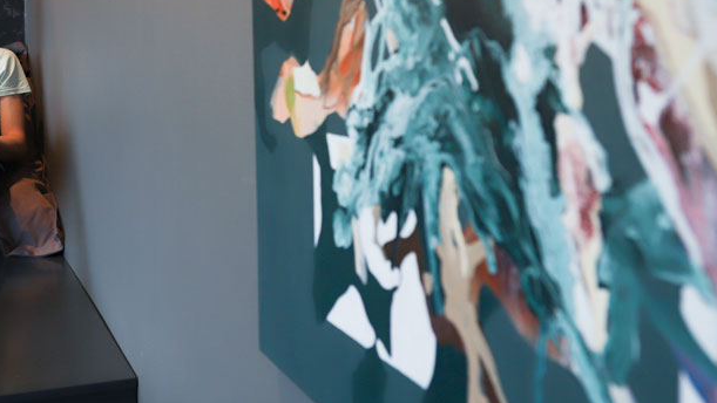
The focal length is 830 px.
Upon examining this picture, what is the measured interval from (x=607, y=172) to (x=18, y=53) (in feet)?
11.9

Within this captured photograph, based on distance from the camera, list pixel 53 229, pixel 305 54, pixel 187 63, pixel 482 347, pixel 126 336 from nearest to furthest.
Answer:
pixel 482 347 → pixel 305 54 → pixel 187 63 → pixel 126 336 → pixel 53 229

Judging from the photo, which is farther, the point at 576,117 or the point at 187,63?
the point at 187,63

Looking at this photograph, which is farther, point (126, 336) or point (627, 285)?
point (126, 336)

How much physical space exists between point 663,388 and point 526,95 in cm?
16

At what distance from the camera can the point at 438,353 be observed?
0.57 metres

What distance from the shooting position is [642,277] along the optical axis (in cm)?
40

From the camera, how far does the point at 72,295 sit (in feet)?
8.35

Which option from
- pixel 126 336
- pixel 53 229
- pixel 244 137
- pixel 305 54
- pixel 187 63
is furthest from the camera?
pixel 53 229

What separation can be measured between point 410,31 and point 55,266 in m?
2.65

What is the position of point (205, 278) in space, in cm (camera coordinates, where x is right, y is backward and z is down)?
(-23, -124, 11)

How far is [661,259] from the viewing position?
38 centimetres

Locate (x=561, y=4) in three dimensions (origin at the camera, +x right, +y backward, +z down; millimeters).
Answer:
(103, -425, -101)

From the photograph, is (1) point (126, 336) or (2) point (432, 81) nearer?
(2) point (432, 81)

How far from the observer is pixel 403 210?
0.60m

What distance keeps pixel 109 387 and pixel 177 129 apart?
0.73 meters

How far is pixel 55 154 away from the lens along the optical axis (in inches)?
128

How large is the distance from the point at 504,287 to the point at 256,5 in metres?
0.49

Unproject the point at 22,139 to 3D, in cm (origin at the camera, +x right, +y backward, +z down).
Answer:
(-128, -309, -23)

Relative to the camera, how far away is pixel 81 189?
106 inches

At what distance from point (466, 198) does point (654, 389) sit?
6.6 inches

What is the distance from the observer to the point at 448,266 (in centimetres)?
55

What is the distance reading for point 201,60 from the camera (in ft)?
3.88
